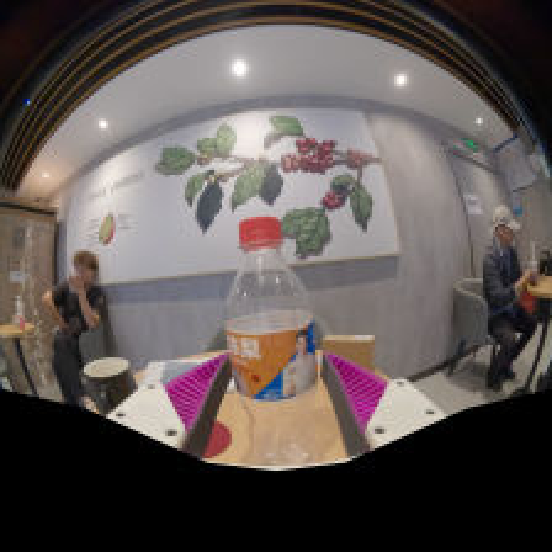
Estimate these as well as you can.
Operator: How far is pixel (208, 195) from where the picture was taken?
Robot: 1.35 m.
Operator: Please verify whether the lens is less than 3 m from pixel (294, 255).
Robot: Yes.
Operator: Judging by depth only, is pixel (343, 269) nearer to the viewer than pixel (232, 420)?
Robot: No.
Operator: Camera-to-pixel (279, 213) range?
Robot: 1.35 m.
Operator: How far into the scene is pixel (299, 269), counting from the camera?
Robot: 1.36 m.
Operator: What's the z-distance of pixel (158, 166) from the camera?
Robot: 1.36 m.
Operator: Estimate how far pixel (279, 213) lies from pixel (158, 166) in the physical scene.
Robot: 1.06 m.
